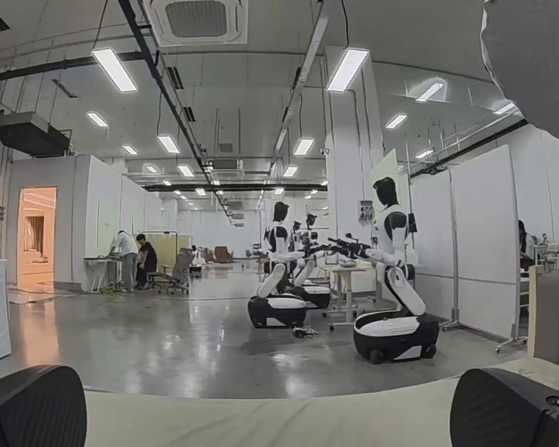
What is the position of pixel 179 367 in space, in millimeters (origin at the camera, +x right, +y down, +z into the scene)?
(-837, 1235, 2523)

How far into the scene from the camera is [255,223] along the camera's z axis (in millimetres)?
8362

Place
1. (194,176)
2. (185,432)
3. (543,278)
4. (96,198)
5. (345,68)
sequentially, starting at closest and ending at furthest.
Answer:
(185,432) → (543,278) → (345,68) → (96,198) → (194,176)

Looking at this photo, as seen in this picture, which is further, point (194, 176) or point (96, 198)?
point (194, 176)

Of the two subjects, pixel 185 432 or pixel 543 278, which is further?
pixel 543 278

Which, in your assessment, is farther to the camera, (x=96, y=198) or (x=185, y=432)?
(x=96, y=198)

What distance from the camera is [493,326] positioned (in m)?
2.647

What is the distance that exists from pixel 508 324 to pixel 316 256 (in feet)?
10.607

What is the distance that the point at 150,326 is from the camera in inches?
157.72

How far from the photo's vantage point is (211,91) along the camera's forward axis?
7805 mm

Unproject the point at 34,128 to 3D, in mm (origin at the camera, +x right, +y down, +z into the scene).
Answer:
(-4884, -1856, 5127)

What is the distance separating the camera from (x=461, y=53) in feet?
20.471

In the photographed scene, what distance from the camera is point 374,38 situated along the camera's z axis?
602.0 cm

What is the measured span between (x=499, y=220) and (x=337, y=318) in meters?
2.559

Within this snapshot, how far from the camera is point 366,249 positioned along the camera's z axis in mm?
2491

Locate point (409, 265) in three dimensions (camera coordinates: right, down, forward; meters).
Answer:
(1.151, 0.380, 2.751)

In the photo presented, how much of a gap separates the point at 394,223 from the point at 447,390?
5.791ft

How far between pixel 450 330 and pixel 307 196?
5811 millimetres

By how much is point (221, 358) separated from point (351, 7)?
6.008m

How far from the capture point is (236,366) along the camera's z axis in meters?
2.615

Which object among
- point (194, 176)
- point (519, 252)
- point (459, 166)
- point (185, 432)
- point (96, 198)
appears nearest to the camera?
point (185, 432)

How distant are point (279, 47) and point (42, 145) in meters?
5.661

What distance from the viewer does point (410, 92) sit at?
7.628m
